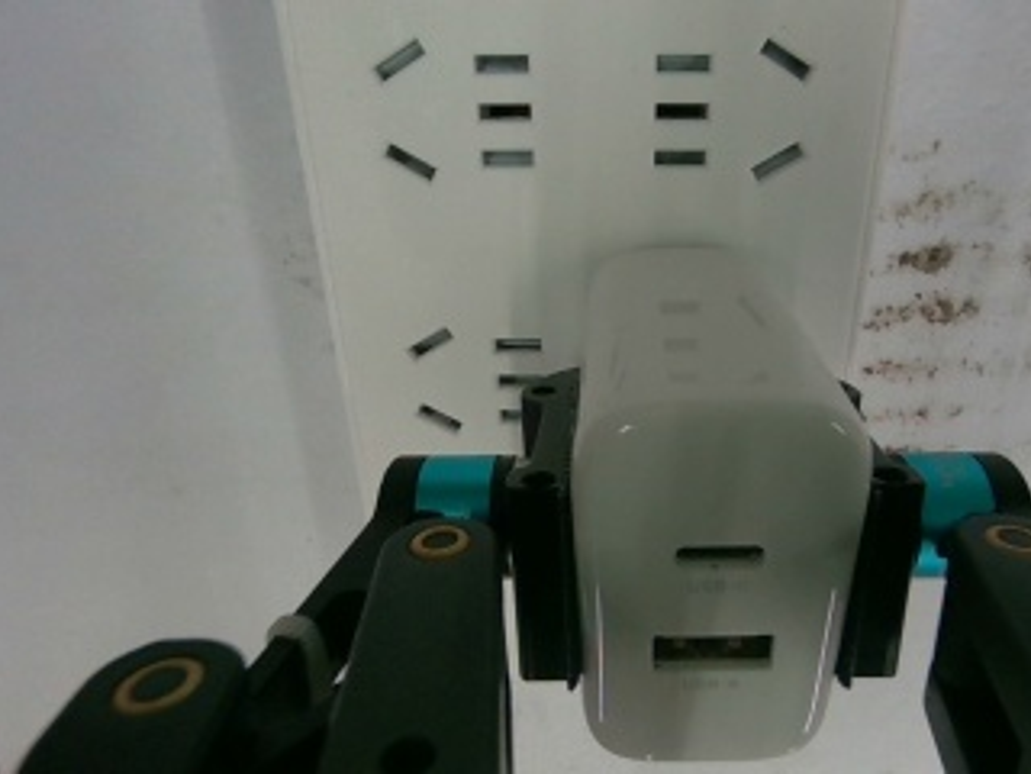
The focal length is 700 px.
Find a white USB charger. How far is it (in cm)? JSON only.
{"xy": [720, 533], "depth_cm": 6.9}
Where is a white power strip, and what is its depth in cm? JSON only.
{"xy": [575, 208], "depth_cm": 10.5}
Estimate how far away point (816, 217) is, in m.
0.106
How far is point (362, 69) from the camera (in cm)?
9.7
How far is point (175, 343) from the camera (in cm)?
14.5
